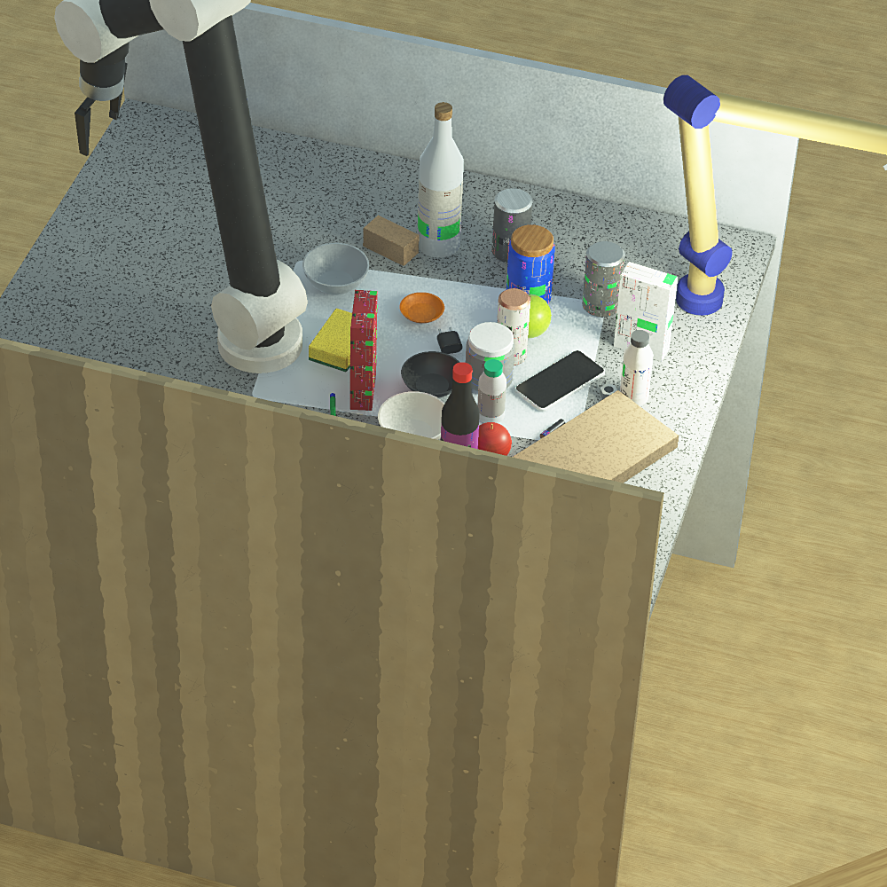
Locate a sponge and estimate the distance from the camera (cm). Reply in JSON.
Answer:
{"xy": [333, 341], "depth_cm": 469.6}

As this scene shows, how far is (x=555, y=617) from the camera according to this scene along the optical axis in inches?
168.09

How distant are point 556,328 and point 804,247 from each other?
167.2cm

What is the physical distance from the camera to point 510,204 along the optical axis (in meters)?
4.826

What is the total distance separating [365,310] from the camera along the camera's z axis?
4.526 meters

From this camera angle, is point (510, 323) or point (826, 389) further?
point (826, 389)

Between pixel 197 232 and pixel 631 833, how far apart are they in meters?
1.349

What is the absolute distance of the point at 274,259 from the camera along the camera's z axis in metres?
4.597

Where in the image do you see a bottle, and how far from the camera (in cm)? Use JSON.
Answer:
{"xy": [440, 189], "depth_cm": 479.9}

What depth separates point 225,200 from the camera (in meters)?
4.495

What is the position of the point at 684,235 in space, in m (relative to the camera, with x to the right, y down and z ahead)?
(0.410, -0.354, 4.758)

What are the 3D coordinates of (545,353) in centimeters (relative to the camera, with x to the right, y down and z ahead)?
(17.4, -15.3, 473.7)

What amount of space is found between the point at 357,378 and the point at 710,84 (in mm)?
2420

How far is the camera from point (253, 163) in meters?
4.473

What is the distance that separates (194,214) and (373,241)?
33.4cm

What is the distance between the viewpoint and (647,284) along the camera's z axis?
4.630m

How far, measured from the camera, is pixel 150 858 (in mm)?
5026

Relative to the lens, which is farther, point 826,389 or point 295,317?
point 826,389

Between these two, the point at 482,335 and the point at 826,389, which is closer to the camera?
the point at 482,335
